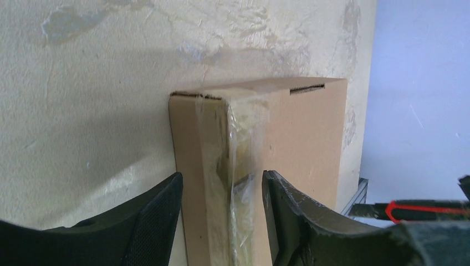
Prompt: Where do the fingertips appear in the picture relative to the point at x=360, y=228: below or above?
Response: The fingertips appear above the point at x=360, y=228 in the picture.

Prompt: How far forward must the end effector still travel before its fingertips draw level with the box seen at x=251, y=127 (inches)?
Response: The box seen at x=251, y=127: 0.7 inches.

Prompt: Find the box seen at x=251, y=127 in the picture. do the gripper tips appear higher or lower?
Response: The gripper tips are lower in the picture.

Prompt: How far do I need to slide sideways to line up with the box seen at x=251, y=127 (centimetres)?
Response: Should be 1.6 centimetres right.

